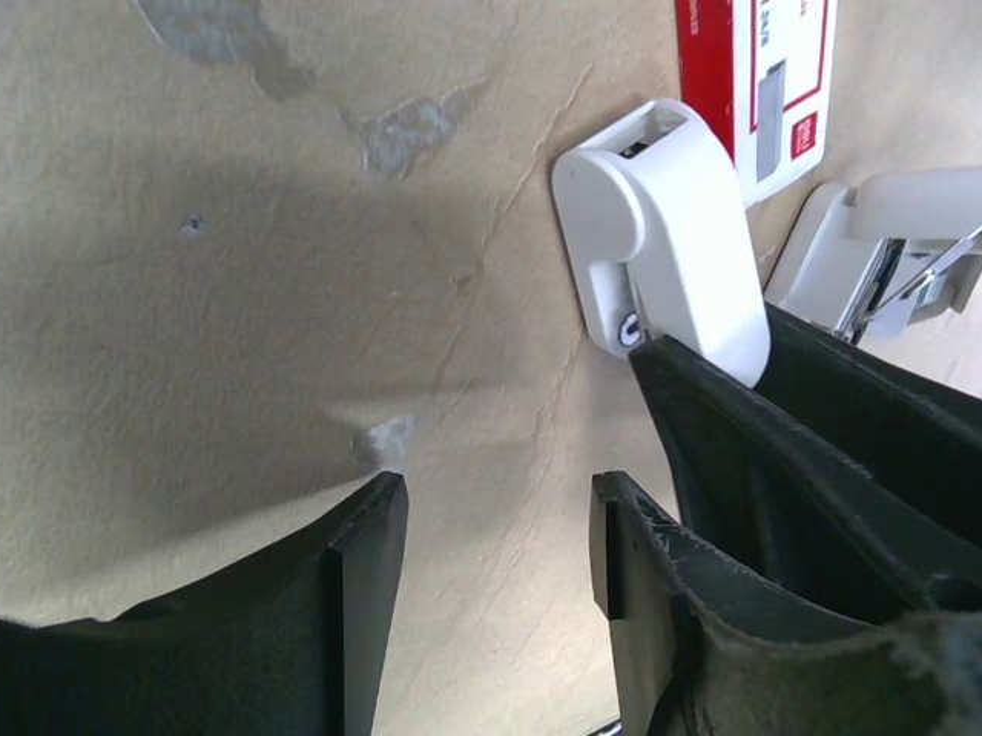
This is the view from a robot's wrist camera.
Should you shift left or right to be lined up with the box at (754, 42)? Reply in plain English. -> Horizontally, the box at (754, 42) is offset from the gripper to the right.
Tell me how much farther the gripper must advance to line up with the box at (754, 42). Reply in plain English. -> Measured along the approach axis, the fingertips are short of the box at (754, 42) by 0.069 m.
